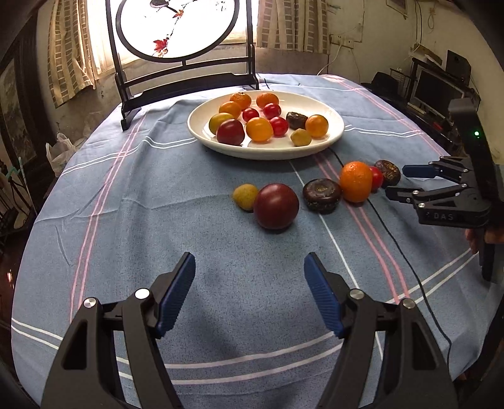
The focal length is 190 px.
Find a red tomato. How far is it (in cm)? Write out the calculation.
Location: (280, 126)
Edge pixels: (276, 116), (283, 136)
Size in the image = √((283 − 276)² + (136 − 116)²) = 21 px
Actual size ≈ 3.1 cm
Distance = focal length × actual size / size in the image = 190 × 3.1 / 21 = 28.0 cm
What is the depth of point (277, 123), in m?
0.262
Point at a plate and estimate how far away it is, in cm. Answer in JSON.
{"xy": [289, 101], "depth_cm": 35.8}
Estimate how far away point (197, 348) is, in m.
0.109
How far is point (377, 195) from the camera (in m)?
0.205
